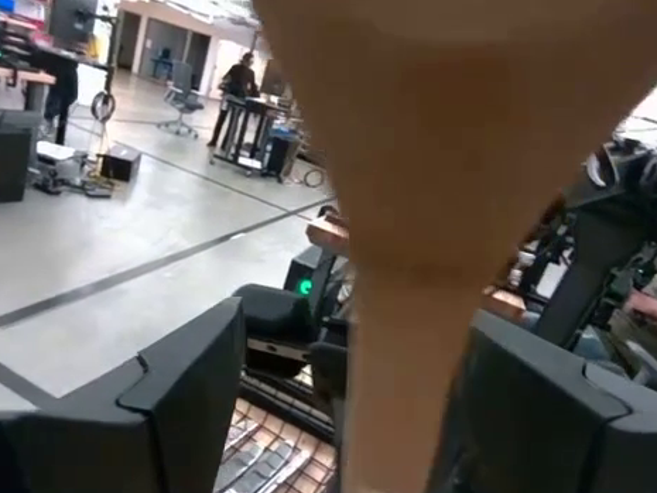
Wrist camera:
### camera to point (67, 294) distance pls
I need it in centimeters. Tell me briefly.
In camera coordinates, point (67, 294) has a depth of 224 cm.

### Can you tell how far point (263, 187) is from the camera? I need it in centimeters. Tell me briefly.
The distance between the lens and point (263, 187) is 507 cm.

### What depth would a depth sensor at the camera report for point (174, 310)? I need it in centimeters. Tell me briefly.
Seen from the camera, point (174, 310) lies at a depth of 246 cm.

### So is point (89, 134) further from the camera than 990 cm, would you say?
Nope.

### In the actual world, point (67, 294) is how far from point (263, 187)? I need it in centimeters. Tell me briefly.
Measured point to point, point (67, 294) and point (263, 187) are 303 cm apart.

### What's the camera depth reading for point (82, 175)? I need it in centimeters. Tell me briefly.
Point (82, 175) has a depth from the camera of 358 cm.

